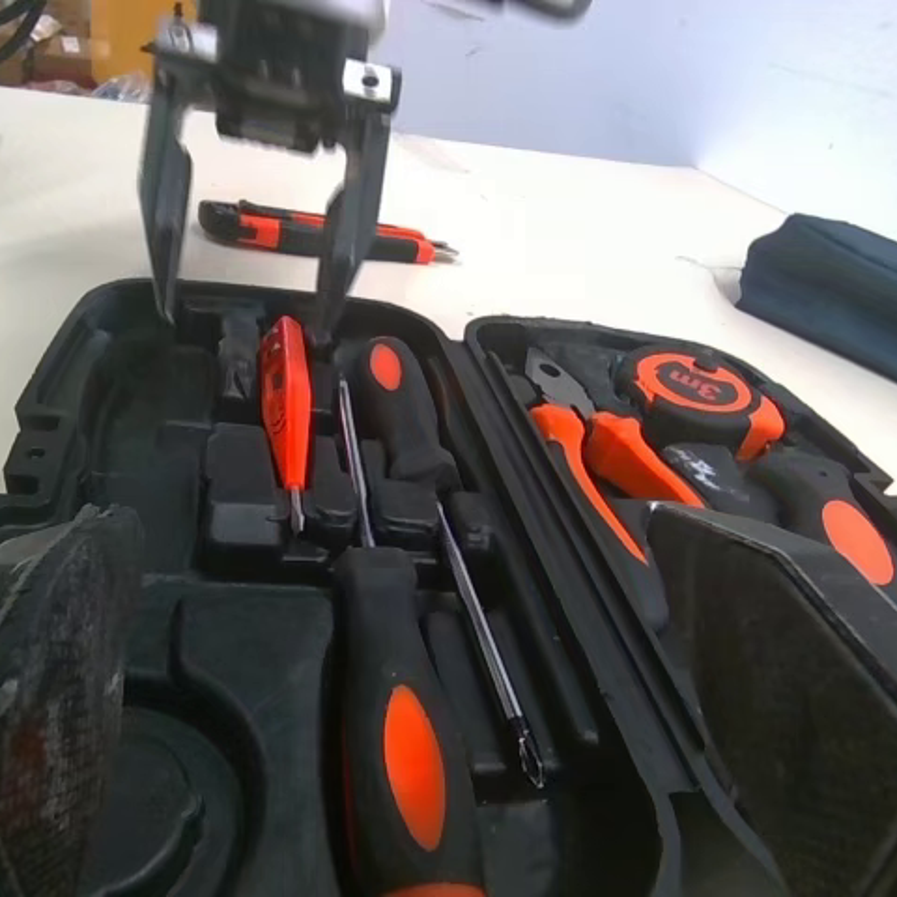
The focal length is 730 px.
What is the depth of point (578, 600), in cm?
18.3
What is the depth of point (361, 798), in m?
0.136
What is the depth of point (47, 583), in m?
0.068
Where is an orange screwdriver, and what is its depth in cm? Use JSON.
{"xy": [284, 395], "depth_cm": 23.6}
